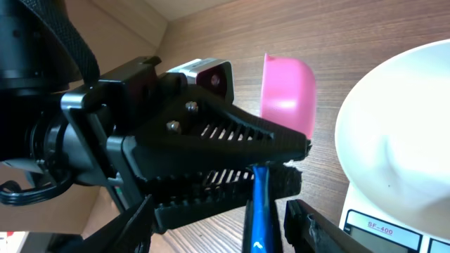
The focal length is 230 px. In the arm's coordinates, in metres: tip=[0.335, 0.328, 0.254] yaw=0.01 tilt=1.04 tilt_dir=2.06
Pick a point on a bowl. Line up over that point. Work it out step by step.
Bowl: pixel (394, 140)
Spot straight below the gripper: (350, 225)
Offset right in the picture ≈ 0.067 m
Offset up in the picture ≈ 0.085 m
Picture right, in the arm's axes = (cos(yaw), sin(yaw)) = (cos(0.01), sin(0.01)) = (1.000, 0.010)
Picture up, in the arm's axes = (-sin(yaw), cos(yaw)) = (-0.010, 1.000)
Move = offset right × picture right + offset up × picture up = 0.067 × (1.000, 0.010) + 0.085 × (-0.010, 1.000) = (0.066, 0.086) m
Goal = tip + move = (0.335, 0.328) + (0.066, 0.086) = (0.401, 0.414) m
Length of the move = √(0.066² + 0.086²) = 0.108 m
Already lined up (within 0.02 m)? 0.108 ≥ 0.02, so no
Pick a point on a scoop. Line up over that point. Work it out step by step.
Scoop: pixel (288, 91)
Spot straight below the gripper: (350, 225)
Offset right in the picture ≈ 0.025 m, ignoring height (the point only appears left of the landing spot because of the viewpoint)
Offset up in the picture ≈ 0.063 m
Picture right, in the arm's axes = (cos(yaw), sin(yaw)) = (cos(0.01), sin(0.01)) = (1.000, 0.010)
Picture up, in the arm's axes = (-sin(yaw), cos(yaw)) = (-0.010, 1.000)
Move = offset right × picture right + offset up × picture up = 0.025 × (1.000, 0.010) + 0.063 × (-0.010, 1.000) = (0.024, 0.063) m
Goal = tip + move = (0.335, 0.328) + (0.024, 0.063) = (0.359, 0.391) m
Length of the move = √(0.024² + 0.063²) = 0.067 m
Already lined up (within 0.02 m)? 0.067 ≥ 0.02, so no
